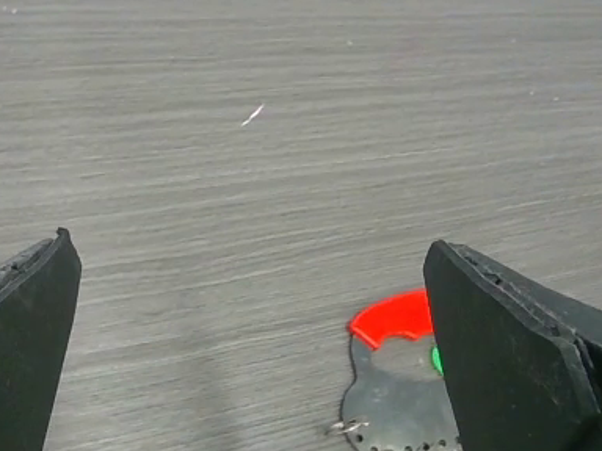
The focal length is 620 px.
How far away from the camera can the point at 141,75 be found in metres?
0.40

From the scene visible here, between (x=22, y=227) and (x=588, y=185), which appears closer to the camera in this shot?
(x=22, y=227)

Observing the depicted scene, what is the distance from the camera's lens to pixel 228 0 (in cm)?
45.2

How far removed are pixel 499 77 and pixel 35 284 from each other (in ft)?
1.47

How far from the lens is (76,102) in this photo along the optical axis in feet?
1.22

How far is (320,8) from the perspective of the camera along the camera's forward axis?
476 mm

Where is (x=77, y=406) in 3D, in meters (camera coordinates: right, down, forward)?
(-0.106, 0.085, 0.290)

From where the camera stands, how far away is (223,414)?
308 mm

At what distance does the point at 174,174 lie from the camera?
0.37 metres

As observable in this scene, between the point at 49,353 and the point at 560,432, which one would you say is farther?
the point at 49,353

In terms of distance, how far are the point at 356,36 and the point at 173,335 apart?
0.28 metres

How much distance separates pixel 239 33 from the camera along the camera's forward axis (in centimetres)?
43.9

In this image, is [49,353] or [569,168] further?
[569,168]

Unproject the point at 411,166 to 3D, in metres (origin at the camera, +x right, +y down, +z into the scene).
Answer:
(0.075, -0.040, 0.420)

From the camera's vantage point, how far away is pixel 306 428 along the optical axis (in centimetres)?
31.6

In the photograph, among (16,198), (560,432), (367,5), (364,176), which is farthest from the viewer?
(367,5)

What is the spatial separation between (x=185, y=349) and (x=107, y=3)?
25.5 cm

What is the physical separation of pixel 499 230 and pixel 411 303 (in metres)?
0.09

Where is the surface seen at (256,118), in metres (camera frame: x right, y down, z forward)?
(-0.030, -0.071, 0.404)

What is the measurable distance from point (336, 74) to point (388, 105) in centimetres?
4.4

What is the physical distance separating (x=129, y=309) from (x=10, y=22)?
217 mm

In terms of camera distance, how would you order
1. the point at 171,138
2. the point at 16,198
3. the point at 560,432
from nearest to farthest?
the point at 560,432 < the point at 16,198 < the point at 171,138

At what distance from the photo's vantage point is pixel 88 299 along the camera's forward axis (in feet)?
1.03
